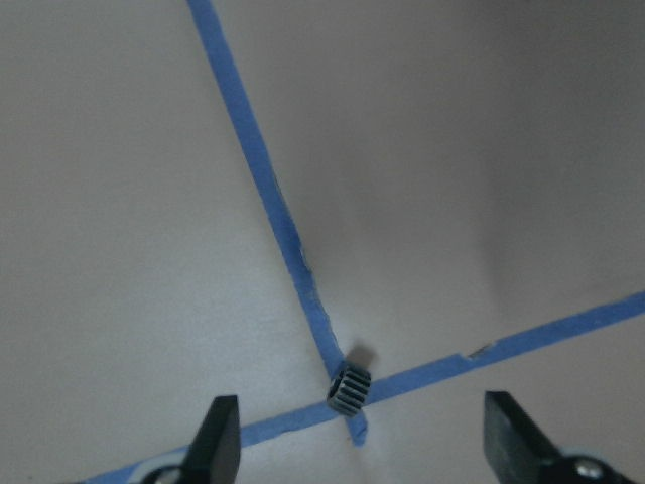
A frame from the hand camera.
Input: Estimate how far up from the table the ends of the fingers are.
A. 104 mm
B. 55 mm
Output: B
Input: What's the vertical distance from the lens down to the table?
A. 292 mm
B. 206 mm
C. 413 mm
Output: B
